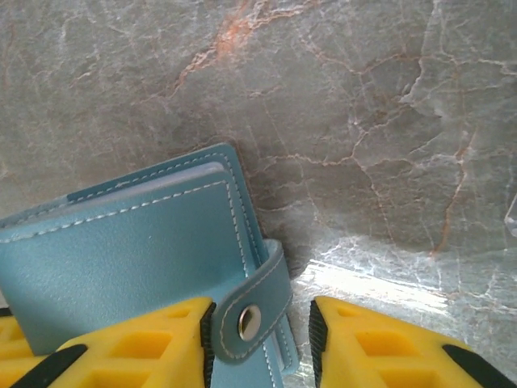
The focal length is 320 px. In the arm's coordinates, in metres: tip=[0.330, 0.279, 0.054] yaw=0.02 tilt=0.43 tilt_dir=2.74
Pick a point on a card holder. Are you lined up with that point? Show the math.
Card holder: at (158, 236)
Spot straight below the gripper: (263, 310)
Error right in the picture ≈ -0.032 m
Error up in the picture ≈ 0.020 m
Picture right, in the arm's axes = (cos(yaw), sin(yaw)) = (cos(0.02), sin(0.02)) = (1.000, 0.020)
Picture up, in the arm's axes = (-sin(yaw), cos(yaw)) = (-0.020, 1.000)
Move = error right × picture right + error up × picture up = -0.032 × (1.000, 0.020) + 0.020 × (-0.020, 1.000) = (-0.032, 0.019) m
Goal = tip + move = (0.330, 0.279) + (-0.032, 0.019) = (0.298, 0.298) m
Distance to move = √((-0.032)² + 0.019²) = 0.037 m
Lined up (within 0.02 m)? 0.037 ≥ 0.02, so no
